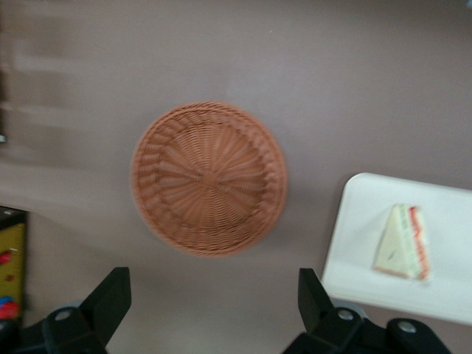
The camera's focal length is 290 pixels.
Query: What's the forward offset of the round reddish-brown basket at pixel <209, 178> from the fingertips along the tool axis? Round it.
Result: Approx. 0.41 meters.
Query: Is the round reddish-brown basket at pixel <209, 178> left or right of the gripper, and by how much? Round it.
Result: 0.04 meters to the left, approximately.
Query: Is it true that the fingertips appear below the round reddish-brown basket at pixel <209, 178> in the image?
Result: Yes.
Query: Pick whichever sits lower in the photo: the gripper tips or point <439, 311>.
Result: Point <439, 311> is lower in the photo.
